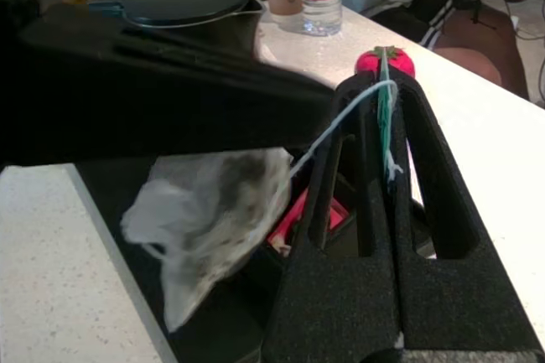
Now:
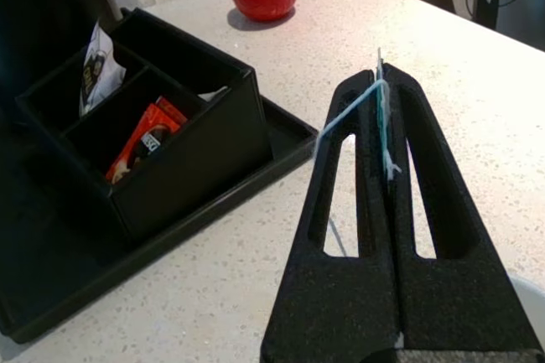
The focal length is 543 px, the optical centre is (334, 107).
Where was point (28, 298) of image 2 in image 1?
[201, 353]
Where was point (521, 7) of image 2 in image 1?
out of view
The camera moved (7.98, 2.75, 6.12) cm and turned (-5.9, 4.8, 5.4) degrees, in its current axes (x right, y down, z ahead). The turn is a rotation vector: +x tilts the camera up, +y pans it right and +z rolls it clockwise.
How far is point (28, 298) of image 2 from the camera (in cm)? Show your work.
Same point in image 1: (201, 353)
Lens distortion: small
Without the rotation = (201, 353) rotated by (5.9, -4.8, -5.4) degrees = (179, 306)
Disparity in x = 179 − 28 = 151 px
Pixels from centre = 179 − 334 = -155 px
Depth = (focal length × move right − pixels from centre × move ahead) / disparity = (543 × 7.98 − (-155) × 6.12) / 151 = (4333.14 − (-948.6)) / 151 = 5281.74 / 151 = 35.0 cm
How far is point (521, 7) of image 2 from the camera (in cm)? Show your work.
Same point in image 1: out of view, so can't triangulate
Estimated depth ≈ 184.4 cm
